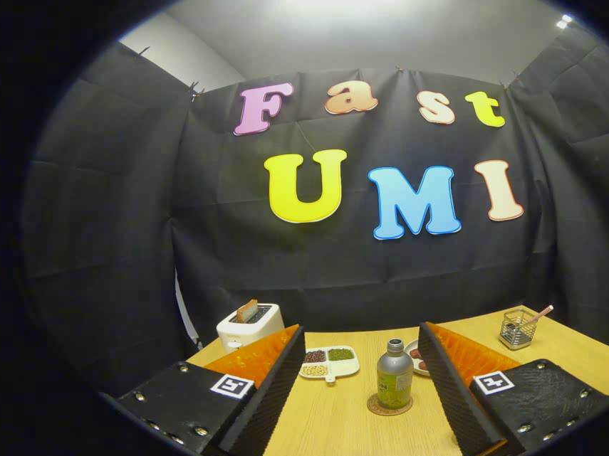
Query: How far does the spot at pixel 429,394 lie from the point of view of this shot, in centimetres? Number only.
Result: 30.0
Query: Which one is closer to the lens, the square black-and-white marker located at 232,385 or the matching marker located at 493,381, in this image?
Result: matching marker
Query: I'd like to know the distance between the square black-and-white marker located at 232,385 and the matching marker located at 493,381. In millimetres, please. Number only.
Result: 100
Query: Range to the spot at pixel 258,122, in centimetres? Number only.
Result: 92.3
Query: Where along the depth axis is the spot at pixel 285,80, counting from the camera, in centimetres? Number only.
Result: 93.9
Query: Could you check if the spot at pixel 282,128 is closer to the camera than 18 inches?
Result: nope
